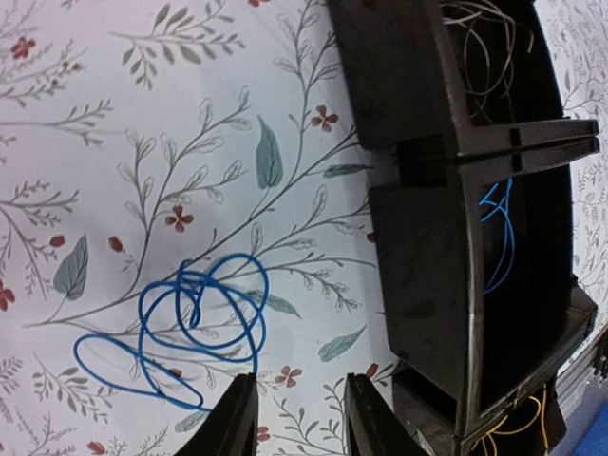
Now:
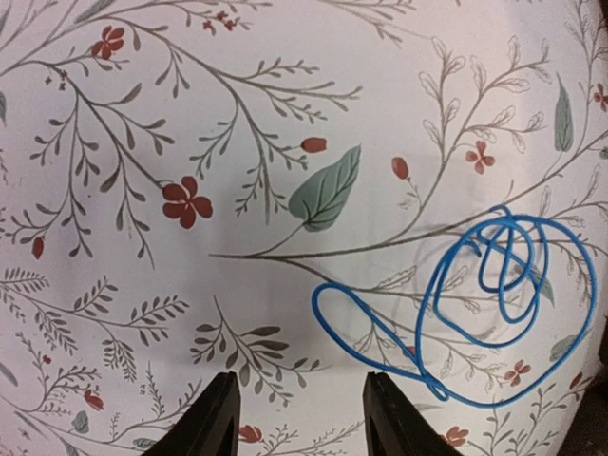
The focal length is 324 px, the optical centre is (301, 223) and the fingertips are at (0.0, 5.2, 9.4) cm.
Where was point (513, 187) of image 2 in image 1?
[216, 234]
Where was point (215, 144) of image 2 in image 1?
[4, 252]
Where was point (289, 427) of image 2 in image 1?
[117, 438]
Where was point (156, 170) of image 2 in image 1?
out of view
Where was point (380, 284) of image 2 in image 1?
[128, 328]
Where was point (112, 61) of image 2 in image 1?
out of view
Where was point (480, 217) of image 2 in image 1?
[188, 266]
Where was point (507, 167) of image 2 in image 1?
[207, 219]
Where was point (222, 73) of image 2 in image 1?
out of view
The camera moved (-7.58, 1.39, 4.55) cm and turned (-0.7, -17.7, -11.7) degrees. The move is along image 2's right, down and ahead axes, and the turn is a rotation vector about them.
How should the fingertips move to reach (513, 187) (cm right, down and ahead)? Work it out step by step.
In image 1: (216, 234)
Lens distortion: too large to triangulate
Depth ≈ 10.8 cm
Right of the camera ≈ 8.3 cm
Down from the camera ≈ -1.4 cm
From the fingertips = (right, down, depth) - fingertips = (8.3, -1.4, 10.8) - (0.0, 5.2, 9.4) = (8.3, -6.6, 1.4) cm
Would closing now pinch that exact spot? no
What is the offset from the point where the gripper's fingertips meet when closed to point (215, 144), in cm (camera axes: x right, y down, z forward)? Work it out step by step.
In image 1: (4, 252)
Lens distortion: too large to triangulate
Depth ≈ 10.7 cm
Right of the camera ≈ -3.0 cm
Down from the camera ≈ -2.7 cm
From the fingertips = (right, down, depth) - fingertips = (-3.0, -2.7, 10.7) - (0.0, 5.2, 9.4) = (-3.0, -7.9, 1.3) cm
Would closing now pinch that exact spot? no
